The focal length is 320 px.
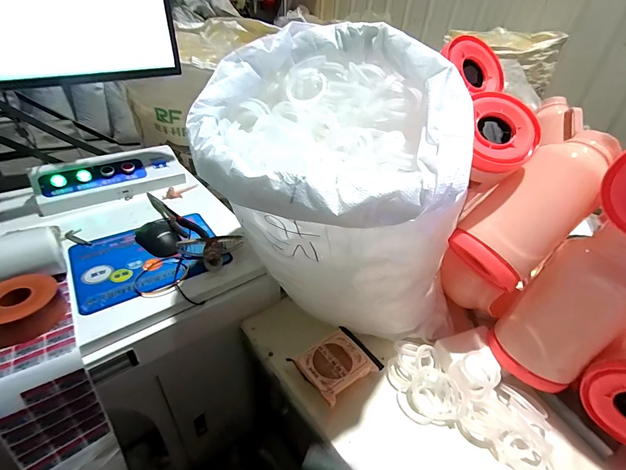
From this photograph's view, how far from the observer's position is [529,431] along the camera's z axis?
1.623 feet

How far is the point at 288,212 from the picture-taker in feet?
1.105

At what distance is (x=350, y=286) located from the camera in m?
0.458

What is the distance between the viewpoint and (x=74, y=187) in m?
0.740

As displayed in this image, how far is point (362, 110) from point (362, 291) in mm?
268

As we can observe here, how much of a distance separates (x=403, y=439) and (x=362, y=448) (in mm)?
68

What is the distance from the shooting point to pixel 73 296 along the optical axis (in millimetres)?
530

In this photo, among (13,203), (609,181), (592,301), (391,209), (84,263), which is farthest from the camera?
(13,203)

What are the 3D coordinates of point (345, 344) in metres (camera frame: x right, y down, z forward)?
(0.059, 0.201, 0.587)

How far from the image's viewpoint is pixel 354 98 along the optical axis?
480 millimetres

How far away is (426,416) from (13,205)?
3.167 ft

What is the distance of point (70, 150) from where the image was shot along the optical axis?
5.454ft

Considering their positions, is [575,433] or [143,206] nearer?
[575,433]

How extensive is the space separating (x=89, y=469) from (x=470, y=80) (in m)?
0.929

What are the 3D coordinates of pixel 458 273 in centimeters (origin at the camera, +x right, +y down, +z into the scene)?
(28.4, 7.6, 62.7)

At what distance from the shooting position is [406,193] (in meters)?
0.307

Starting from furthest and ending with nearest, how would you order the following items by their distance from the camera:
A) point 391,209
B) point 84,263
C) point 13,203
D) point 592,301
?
point 13,203 > point 84,263 > point 592,301 > point 391,209

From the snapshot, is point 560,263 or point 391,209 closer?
point 391,209

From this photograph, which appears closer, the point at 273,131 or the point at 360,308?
the point at 273,131

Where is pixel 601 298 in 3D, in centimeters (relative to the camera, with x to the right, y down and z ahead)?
(41.7, 9.2, 46.3)

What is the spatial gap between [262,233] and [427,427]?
16.07 inches

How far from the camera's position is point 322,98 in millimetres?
501

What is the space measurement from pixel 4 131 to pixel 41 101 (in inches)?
32.50
